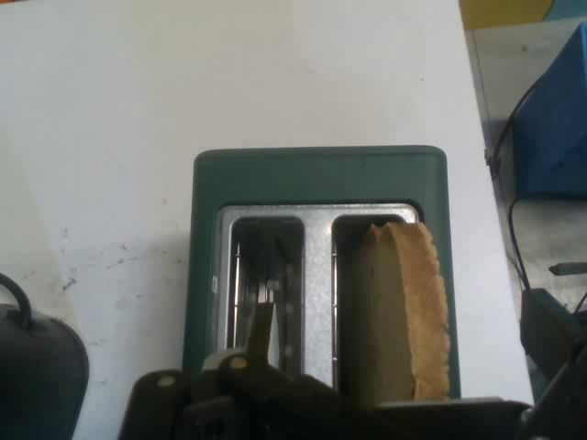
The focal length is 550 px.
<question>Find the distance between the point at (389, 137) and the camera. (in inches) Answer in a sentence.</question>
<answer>The distance from the camera to the point at (389, 137) comes out to 17.6 inches.</answer>
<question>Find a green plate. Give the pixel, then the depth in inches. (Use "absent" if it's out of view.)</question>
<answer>absent</answer>
